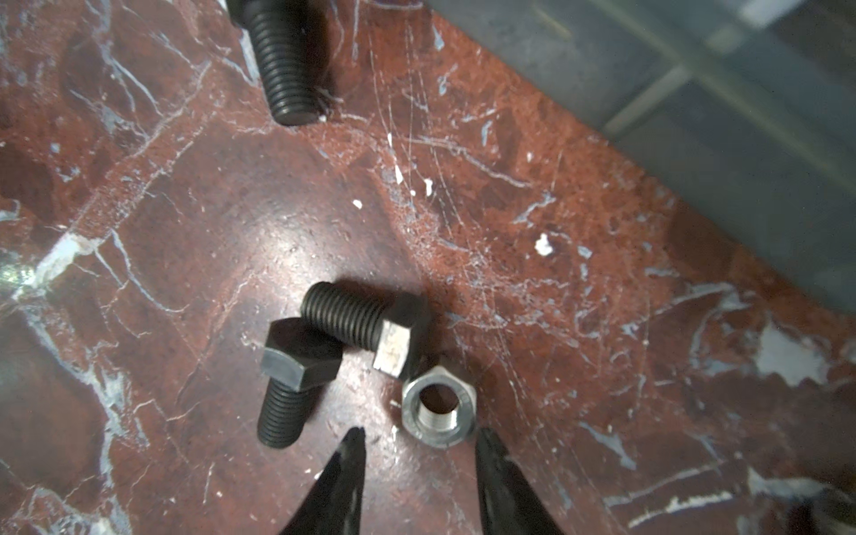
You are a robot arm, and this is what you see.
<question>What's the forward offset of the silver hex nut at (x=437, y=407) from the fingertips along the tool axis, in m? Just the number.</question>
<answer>0.014</answer>
